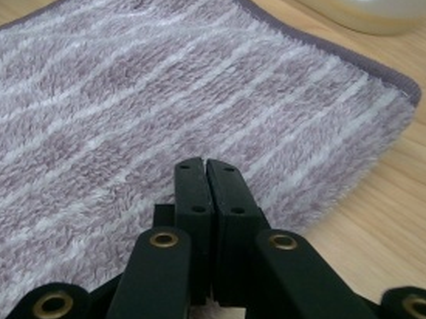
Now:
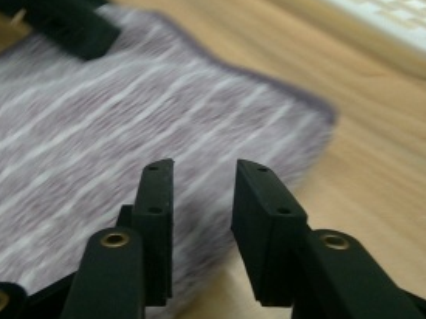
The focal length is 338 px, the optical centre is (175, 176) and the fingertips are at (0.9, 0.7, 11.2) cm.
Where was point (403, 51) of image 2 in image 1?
[334, 1]
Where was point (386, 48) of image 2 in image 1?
out of view
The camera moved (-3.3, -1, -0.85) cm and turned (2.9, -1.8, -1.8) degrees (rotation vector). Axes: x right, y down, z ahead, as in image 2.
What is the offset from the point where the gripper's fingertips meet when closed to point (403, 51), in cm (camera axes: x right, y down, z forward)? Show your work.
Match in image 1: (334, 1)
Lens distortion: small
With the camera's turn undone = (334, 1) rotated by (-2.9, 1.8, 1.8) degrees = (348, 25)
Disparity in x = 348 - 403 = -55 px
Pixels from centre = 348 - 175 = 173 px
Depth = (focal length · move right - pixels from centre · move ahead) / disparity = (338 · (-3.3) - 173 · (-0.85)) / (-55) = (-1115.4 - (-147.05)) / (-55) = -968.35 / (-55) = 17.6 cm
Right of the camera ≈ 12.0 cm
Down from the camera ≈ -6.6 cm
Offset = (right, down, depth) - fingertips = (12.0, -6.6, 17.6) - (0.9, 0.7, 11.2) = (11.1, -7.3, 6.4) cm
Between the fingers? no
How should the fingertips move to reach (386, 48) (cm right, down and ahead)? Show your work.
Match in image 1: out of view, so can't triangulate
Depth by eye ≈ 18.2 cm
Right of the camera = (x - centre x) · depth / focal length = (386 - 175) · 18.2 / 338 = 11.4 cm
Down from the camera = (y - centre y) · depth / focal length = (48 - 176) · 18.2 / 338 = -6.9 cm
Offset = (right, down, depth) - fingertips = (11.4, -6.9, 18.2) - (0.9, 0.7, 11.2) = (10.5, -7.6, 7.0) cm
Between the fingers? no
